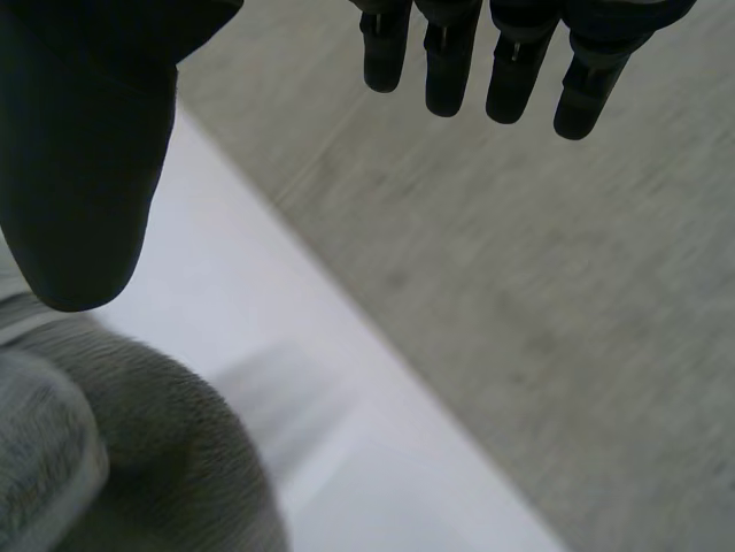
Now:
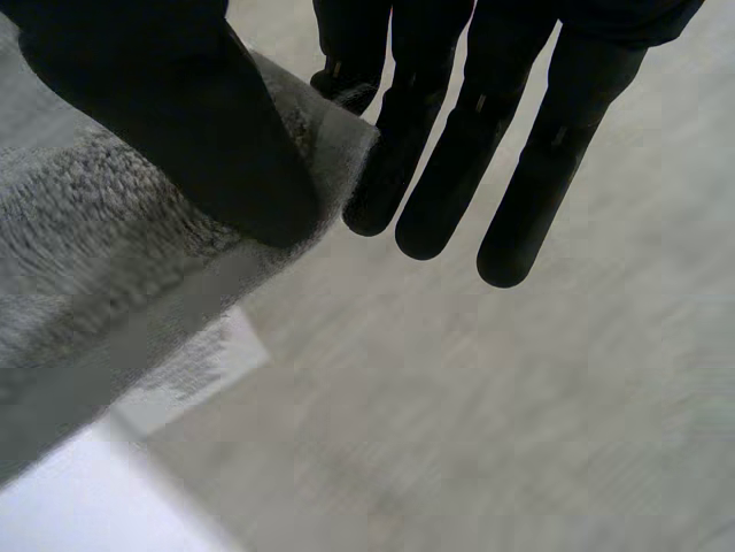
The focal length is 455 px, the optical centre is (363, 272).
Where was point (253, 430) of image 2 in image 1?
[424, 264]
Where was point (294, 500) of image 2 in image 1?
[456, 328]
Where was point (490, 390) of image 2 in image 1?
[677, 252]
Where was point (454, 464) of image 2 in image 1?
[619, 318]
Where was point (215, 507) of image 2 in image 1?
[386, 324]
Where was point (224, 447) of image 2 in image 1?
[397, 276]
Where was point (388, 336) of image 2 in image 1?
[570, 187]
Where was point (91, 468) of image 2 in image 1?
[294, 275]
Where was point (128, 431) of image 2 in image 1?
[315, 253]
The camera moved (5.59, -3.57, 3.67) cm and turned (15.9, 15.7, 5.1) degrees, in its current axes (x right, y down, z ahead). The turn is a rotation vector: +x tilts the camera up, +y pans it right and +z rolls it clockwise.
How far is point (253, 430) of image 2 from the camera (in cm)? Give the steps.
Match in image 1: (424, 264)
Lens distortion: small
With the camera's turn undone = (424, 264) rotated by (-15.9, -15.7, -5.1) degrees = (303, 394)
Disparity in x = 303 - 253 = 50 px
Pixels from centre = 303 - 363 = -60 px
Depth = (focal length × move right - pixels from centre × move ahead) / disparity = (455 × 5.59 - (-60) × 3.67) / 50 = (2543.45 - (-220.2)) / 50 = 2763.65 / 50 = 55.3 cm
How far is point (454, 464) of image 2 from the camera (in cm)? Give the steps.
Match in image 1: (619, 318)
Lens distortion: small
With the camera's turn undone = (619, 318) rotated by (-15.9, -15.7, -5.1) degrees = (491, 423)
Disparity in y = 423 - 464 = -41 px
Pixels from centre = 423 - 272 = 151 px
Depth = (focal length × move down - pixels from centre × move ahead) / disparity = (455 × (-3.57) - 151 × 3.67) / (-41) = (-1624.35 - 554.17) / (-41) = -2178.52 / (-41) = 53.1 cm
